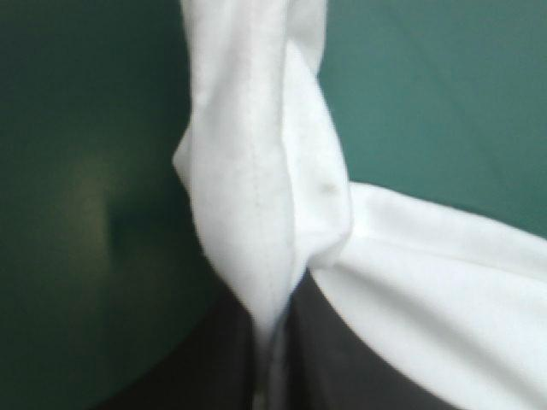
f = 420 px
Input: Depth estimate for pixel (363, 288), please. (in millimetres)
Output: 125 mm.
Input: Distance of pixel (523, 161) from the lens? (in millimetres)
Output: 115 mm.
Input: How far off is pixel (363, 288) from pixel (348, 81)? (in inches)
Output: 2.4 in.
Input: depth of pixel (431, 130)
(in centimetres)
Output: 11.3 cm.
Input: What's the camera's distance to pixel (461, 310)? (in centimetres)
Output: 12.6 cm.
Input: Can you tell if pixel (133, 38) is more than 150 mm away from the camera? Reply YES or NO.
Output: NO.
